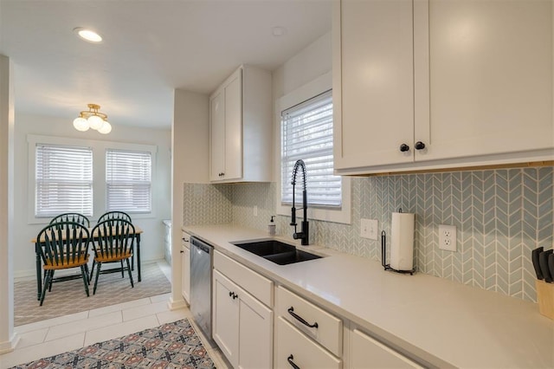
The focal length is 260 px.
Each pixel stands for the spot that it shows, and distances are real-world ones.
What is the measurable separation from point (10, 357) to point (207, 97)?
293cm

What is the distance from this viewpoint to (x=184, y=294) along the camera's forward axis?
2.84 metres

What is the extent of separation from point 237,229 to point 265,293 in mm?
1456

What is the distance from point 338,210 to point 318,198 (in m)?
0.24

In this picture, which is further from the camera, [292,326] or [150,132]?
[150,132]

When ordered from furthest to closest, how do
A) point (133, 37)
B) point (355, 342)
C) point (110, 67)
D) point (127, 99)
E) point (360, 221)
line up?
1. point (127, 99)
2. point (110, 67)
3. point (133, 37)
4. point (360, 221)
5. point (355, 342)

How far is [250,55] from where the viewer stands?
87.7 inches

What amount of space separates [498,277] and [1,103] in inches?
133

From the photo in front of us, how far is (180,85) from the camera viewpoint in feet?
9.44

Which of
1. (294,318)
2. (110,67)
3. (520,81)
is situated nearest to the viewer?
(520,81)

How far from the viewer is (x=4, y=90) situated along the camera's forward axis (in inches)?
83.0

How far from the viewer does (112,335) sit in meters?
2.36

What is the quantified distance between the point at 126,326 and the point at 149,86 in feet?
8.08

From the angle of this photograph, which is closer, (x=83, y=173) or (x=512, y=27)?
(x=512, y=27)

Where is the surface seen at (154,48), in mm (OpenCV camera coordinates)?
(-984, -1089, 2111)

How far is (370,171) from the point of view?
121cm

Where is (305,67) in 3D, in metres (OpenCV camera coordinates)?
(0.23, -0.95, 2.12)

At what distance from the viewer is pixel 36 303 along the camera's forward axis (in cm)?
300

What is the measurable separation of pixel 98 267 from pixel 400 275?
3.71 metres

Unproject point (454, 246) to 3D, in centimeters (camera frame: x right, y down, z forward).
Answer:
(80, 28, 119)

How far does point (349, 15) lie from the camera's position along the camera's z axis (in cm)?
128

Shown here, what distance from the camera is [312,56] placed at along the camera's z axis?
6.66 ft
